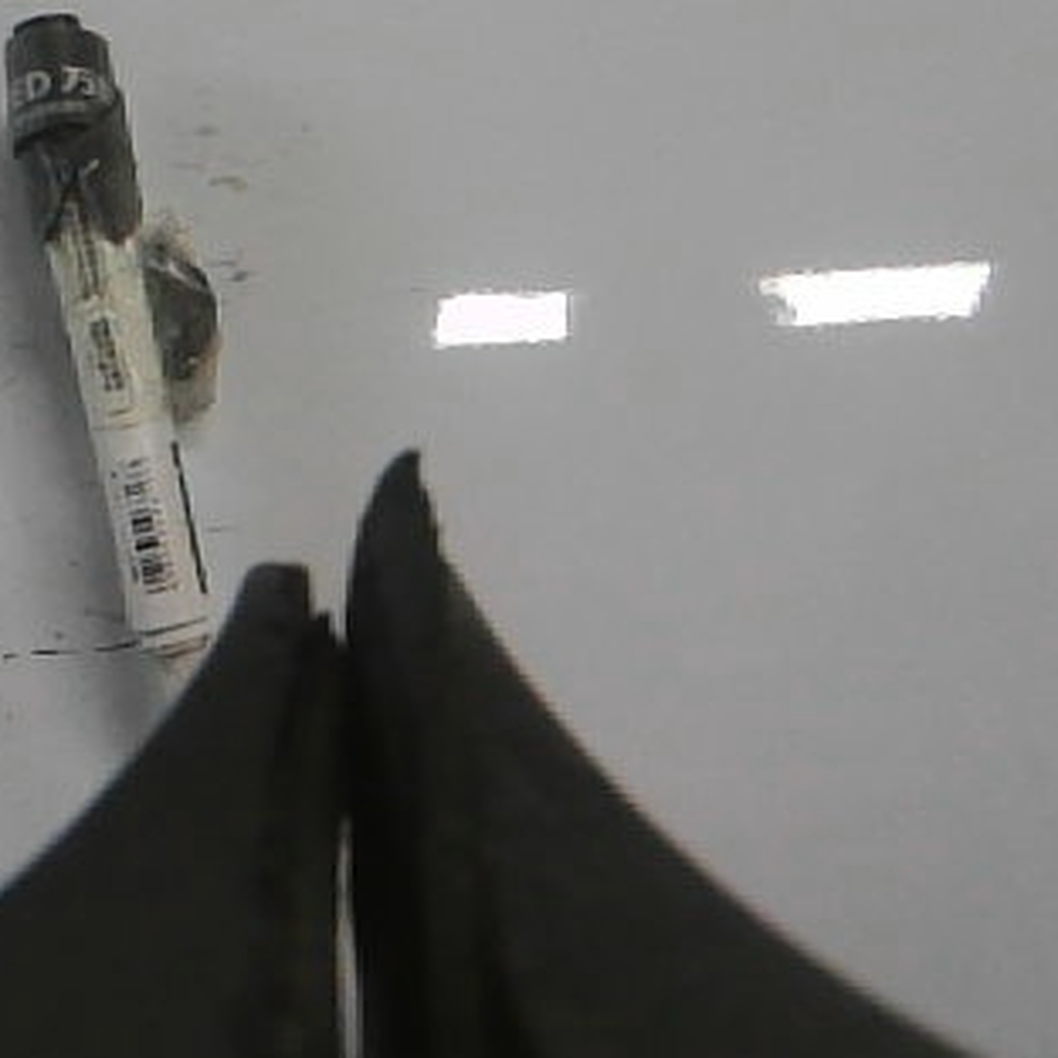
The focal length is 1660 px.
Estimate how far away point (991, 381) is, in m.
0.327
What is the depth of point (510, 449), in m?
0.327
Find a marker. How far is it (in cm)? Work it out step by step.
Pixel: (72, 154)
Opposite edges: (47, 14), (168, 660)
Apparent span = sqrt((168 - 47)^2 + (660 - 14)^2) = 657 px
Physical span ≈ 11.9 cm
Distance from the camera = focal length * physical span / apparent span = 1660 * 11.9 / 657 = 30.1 cm
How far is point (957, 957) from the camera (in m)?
0.314
